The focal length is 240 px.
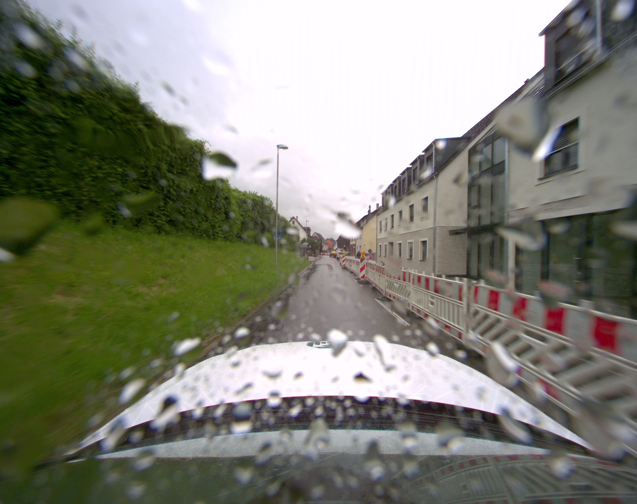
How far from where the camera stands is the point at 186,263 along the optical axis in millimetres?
7051

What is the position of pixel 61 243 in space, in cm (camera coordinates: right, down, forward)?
(-483, -13, 441)

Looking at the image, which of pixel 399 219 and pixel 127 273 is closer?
pixel 127 273

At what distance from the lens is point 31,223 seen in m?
4.36

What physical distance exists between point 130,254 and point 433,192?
49.3 ft

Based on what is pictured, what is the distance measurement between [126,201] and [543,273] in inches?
507

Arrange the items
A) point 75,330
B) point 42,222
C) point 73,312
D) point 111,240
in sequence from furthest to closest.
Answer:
1. point 111,240
2. point 42,222
3. point 73,312
4. point 75,330

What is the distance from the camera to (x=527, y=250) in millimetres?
8419

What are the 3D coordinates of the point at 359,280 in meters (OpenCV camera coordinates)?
(1.88, 1.50, 12.18)

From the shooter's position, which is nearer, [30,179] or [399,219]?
[30,179]

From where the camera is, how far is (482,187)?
1405 cm

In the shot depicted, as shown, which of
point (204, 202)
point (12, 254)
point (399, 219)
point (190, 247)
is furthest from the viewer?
point (399, 219)

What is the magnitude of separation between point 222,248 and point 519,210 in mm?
11865

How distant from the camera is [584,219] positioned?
24.2ft

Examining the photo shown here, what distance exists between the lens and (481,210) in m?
14.0

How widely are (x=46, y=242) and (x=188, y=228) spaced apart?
6.66 meters

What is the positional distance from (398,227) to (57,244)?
21048 mm

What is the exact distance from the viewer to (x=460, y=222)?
45.9 ft

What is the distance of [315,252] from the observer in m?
70.3

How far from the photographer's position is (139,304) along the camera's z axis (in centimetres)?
411

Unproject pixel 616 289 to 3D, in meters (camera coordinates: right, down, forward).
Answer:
(10.02, 1.31, 8.12)

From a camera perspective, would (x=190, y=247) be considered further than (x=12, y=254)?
Yes

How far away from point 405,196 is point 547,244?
1247cm
